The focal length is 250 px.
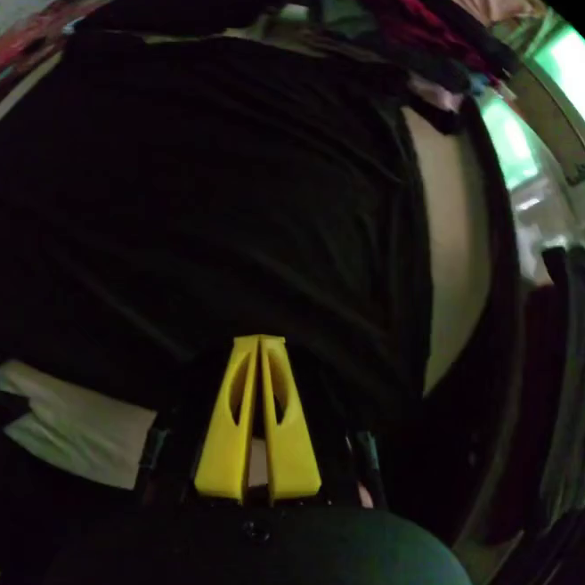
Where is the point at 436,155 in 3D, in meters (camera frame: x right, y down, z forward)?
(0.232, -0.225, 0.345)

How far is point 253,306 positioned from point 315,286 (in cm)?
6.6

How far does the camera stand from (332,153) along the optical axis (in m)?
0.286

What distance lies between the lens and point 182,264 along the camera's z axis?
22.9 centimetres

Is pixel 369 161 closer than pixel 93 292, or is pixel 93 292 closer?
pixel 93 292

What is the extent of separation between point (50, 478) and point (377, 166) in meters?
0.558

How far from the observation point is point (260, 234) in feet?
0.822

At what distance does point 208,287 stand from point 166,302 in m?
0.044

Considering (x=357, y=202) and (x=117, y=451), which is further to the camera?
(x=357, y=202)

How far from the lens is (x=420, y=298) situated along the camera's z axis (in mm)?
280

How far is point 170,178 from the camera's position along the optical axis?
241 millimetres

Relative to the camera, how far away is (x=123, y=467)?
176 mm

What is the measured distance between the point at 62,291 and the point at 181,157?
0.196 meters

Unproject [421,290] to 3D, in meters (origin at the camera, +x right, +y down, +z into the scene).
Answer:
(0.153, -0.007, 0.282)

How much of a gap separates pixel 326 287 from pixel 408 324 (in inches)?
4.15

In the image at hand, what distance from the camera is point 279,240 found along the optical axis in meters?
0.253

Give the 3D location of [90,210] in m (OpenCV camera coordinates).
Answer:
(-0.216, -0.103, 0.217)

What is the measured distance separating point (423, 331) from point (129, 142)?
1.349 ft

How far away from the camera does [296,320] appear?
0.244 m

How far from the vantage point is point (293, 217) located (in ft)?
0.857

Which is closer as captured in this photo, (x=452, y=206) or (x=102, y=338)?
(x=102, y=338)
